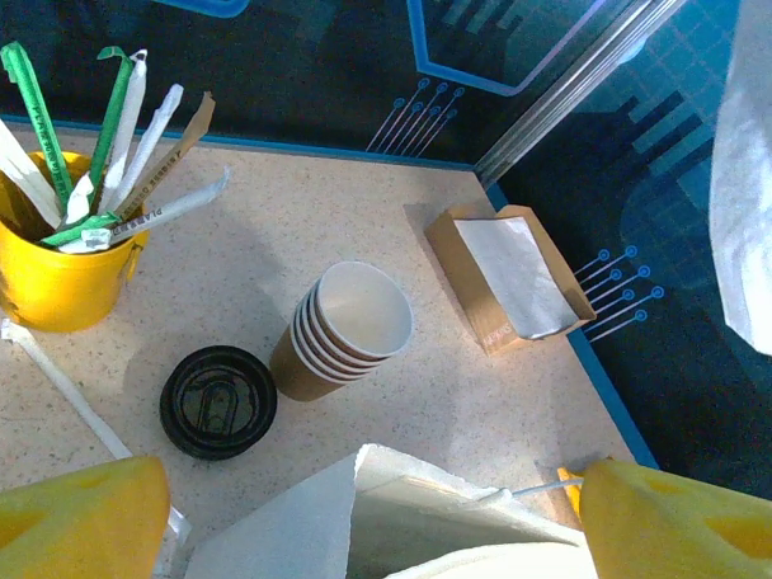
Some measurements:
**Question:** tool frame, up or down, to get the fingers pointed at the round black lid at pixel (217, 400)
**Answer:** down

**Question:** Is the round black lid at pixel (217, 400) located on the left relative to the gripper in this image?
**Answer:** yes

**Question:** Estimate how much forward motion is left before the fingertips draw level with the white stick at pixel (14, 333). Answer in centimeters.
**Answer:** 25.4 centimeters

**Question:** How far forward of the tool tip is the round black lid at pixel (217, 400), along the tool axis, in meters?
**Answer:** 0.263 meters

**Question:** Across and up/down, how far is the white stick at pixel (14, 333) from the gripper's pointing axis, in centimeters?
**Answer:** 27.7 centimeters to the left, then 11.9 centimeters down

